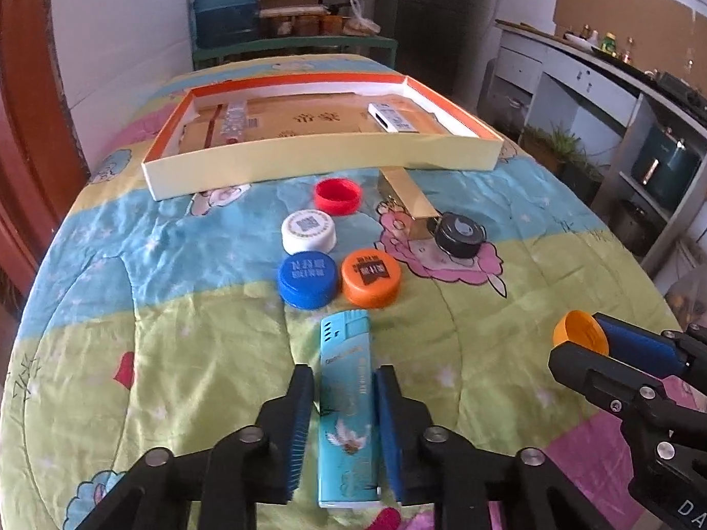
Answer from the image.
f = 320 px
Query: What distance is the blue cap from the camera at (centimeters)?
Result: 14.8 cm.
Query: I'm trying to tell which is farther from the camera, the black round lid or the white remote-like bar.
Result: The white remote-like bar.
Query: Say which is more distant from the camera: the dark label or the gold rectangular box.
Result: The gold rectangular box.
Query: Determine whether the black round lid is narrower than 1.7 cm.
Result: Nope.
Query: Quick one: depth of the printed code (centimeters)?
Result: 17.3 cm.
Query: How far is the dark label at (371, 277) to the white remote-like bar at (392, 118) (centimeters)?
Result: 21.6 cm.
